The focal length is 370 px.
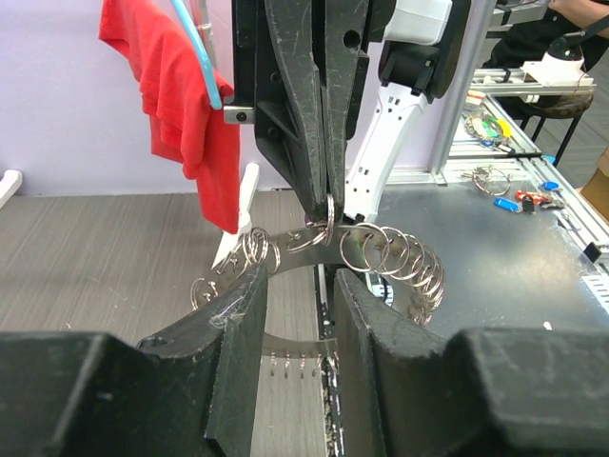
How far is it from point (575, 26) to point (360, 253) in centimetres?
151.4

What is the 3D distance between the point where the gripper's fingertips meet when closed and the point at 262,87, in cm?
9.9

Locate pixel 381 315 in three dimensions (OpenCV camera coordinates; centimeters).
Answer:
(1.9, 2.1, 9.3)

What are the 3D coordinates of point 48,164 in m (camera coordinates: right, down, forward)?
(-0.577, -0.148, 0.829)

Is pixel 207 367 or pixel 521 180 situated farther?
pixel 521 180

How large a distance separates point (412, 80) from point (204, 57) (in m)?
0.274

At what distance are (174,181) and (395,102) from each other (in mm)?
559

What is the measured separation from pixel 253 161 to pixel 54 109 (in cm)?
41.1

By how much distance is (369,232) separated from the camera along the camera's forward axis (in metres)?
0.166

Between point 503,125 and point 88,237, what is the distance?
1057 millimetres

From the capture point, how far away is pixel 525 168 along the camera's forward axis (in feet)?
2.917

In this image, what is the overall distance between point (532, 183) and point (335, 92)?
33.65 inches

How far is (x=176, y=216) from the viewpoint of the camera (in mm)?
767

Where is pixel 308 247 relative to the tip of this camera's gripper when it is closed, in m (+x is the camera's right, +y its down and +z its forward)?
(0.004, -0.010, 0.013)

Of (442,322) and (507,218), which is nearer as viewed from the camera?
(442,322)

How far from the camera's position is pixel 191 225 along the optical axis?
2.455 feet

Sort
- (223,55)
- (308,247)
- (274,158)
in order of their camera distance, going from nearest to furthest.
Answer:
1. (308,247)
2. (274,158)
3. (223,55)

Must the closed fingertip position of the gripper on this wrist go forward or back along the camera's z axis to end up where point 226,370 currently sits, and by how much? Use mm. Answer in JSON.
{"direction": "back", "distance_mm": 67}

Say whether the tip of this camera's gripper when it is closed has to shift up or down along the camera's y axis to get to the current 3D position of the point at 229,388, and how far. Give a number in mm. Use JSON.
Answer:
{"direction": "down", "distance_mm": 20}

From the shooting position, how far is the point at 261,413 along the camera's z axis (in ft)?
1.611

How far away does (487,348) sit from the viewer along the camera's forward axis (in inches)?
1.41

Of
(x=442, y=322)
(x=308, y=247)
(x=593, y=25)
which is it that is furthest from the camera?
(x=593, y=25)

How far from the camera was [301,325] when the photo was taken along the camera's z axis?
23.15 inches

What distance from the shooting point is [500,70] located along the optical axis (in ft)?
4.103

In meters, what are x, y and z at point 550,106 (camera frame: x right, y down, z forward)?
(0.892, -0.451, 1.338)

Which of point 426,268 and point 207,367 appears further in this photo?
point 426,268

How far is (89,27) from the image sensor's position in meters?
0.639
